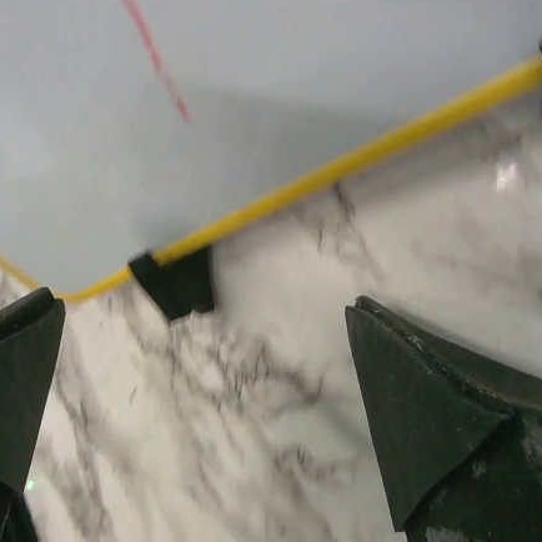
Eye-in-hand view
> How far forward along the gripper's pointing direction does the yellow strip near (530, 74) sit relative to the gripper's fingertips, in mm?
About 17 mm.
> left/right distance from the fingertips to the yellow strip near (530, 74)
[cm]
7.5 cm to the right.
